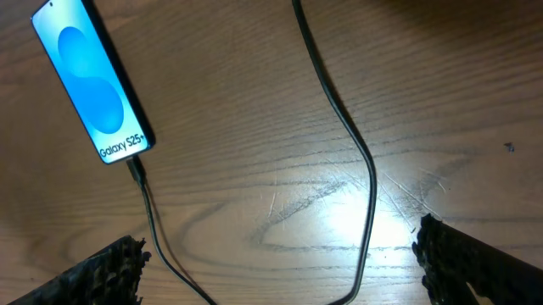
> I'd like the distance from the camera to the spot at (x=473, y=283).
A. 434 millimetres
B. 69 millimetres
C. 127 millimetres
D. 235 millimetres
B. 69 millimetres
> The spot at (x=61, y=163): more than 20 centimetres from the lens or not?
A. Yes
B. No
A. Yes
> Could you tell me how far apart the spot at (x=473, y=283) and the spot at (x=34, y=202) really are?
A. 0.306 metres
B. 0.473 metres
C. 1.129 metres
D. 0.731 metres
B. 0.473 metres
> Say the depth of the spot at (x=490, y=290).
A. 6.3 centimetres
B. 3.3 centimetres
A. 6.3 centimetres
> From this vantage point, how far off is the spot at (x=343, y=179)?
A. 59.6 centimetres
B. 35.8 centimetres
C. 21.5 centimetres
C. 21.5 centimetres
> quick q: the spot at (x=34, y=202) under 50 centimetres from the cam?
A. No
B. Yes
B. Yes
